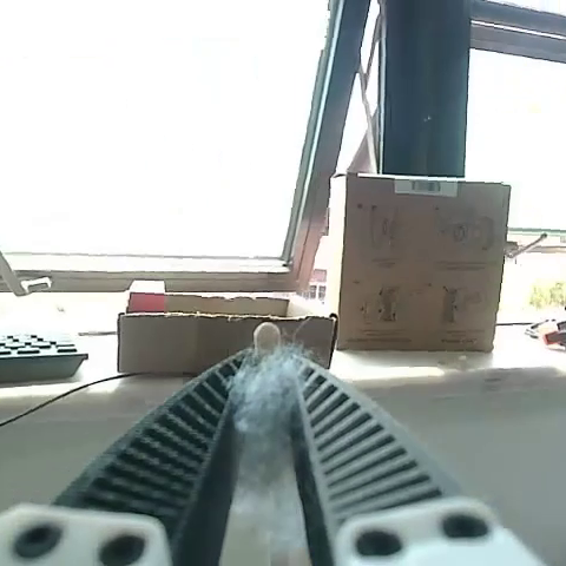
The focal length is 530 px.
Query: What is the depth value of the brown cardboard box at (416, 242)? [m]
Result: 0.564
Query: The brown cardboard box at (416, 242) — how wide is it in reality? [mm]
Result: 187
